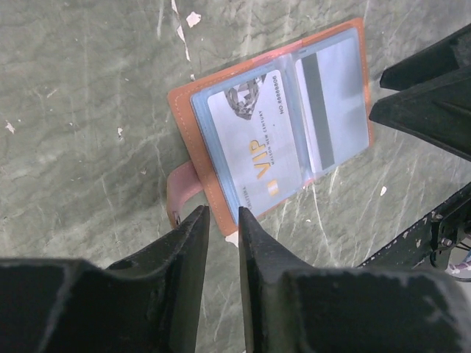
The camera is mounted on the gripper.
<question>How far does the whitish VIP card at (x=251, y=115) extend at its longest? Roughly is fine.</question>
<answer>9cm</answer>
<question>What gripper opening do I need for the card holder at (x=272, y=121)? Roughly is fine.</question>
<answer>10cm</answer>
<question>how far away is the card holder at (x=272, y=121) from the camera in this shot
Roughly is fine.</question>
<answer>19cm</answer>
